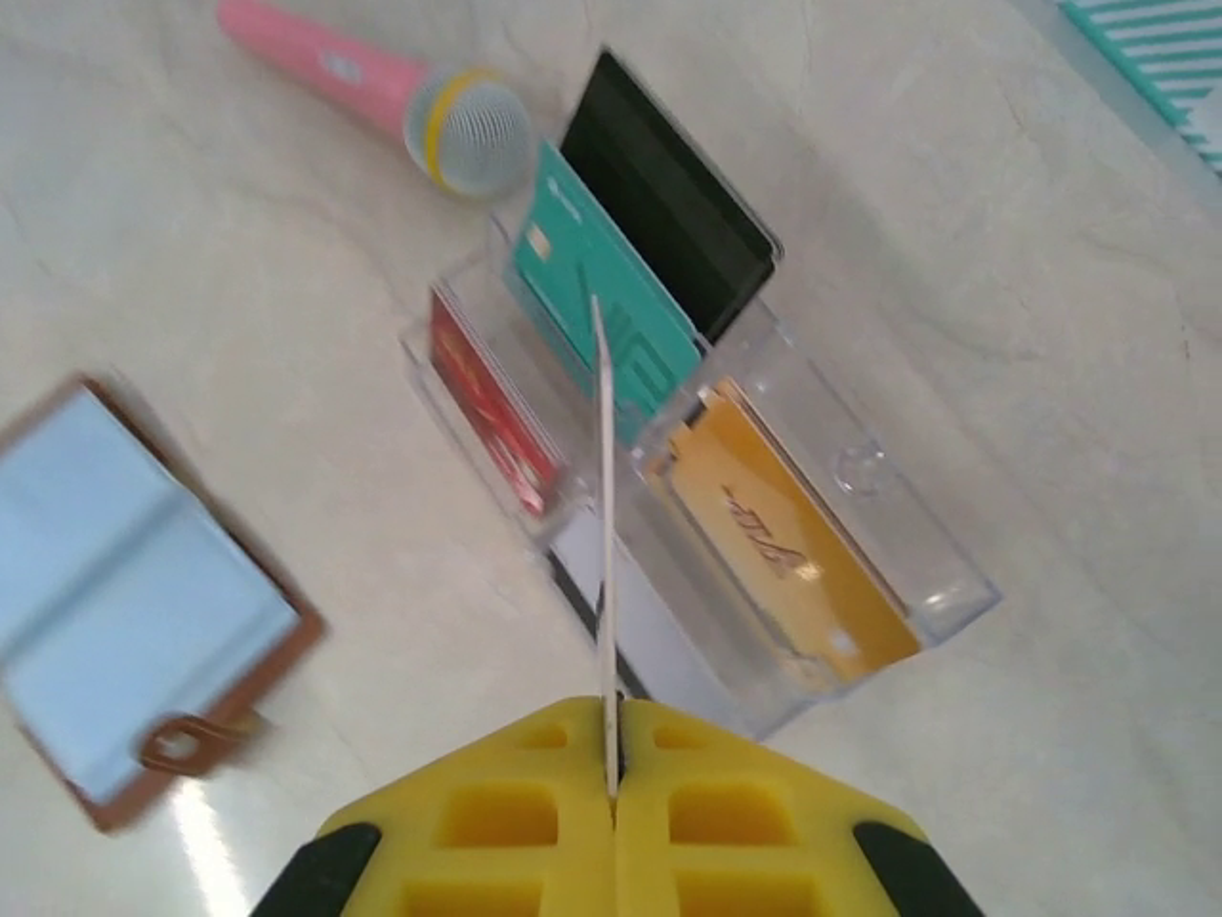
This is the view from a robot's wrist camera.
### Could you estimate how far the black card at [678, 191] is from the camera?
223 mm

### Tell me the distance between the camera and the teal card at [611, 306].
249 mm

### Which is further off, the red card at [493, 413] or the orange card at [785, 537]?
the red card

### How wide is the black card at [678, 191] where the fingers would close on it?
34 mm

